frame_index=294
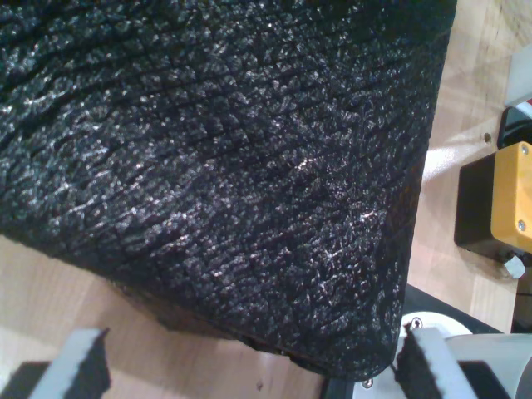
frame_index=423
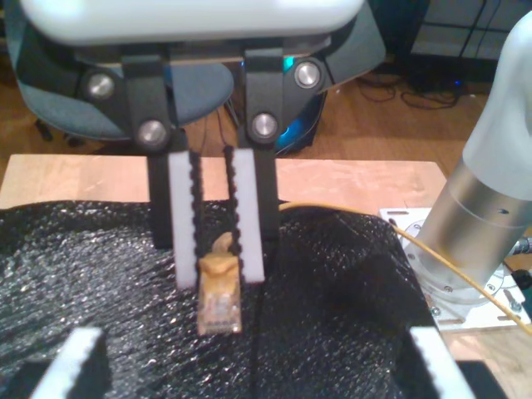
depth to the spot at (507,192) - 47.7 cm
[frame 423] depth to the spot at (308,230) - 52.3 cm
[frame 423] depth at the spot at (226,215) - 51.4 cm
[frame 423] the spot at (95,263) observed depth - 44.9 cm
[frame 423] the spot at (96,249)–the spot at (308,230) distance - 20.7 cm
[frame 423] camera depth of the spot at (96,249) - 46.0 cm
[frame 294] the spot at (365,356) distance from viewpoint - 22.7 cm
